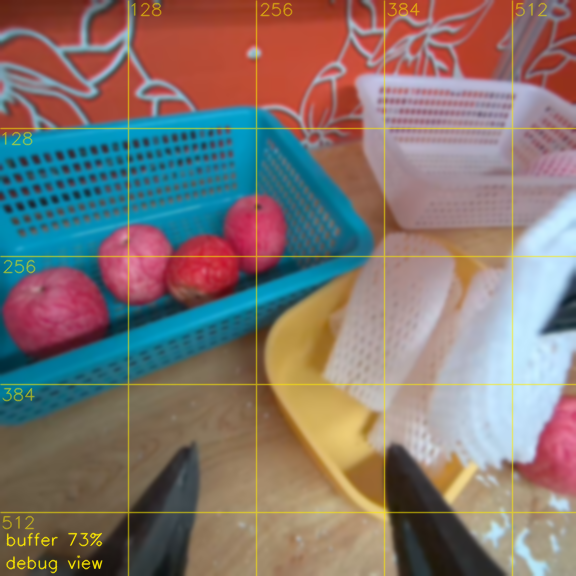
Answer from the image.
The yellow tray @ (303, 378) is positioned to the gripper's right.
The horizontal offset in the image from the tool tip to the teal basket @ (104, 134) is 0.195 m left.
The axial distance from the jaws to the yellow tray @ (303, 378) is 0.166 m.
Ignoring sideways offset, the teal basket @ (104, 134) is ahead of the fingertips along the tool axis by 0.301 m.
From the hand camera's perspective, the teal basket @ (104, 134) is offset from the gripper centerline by 0.062 m up.
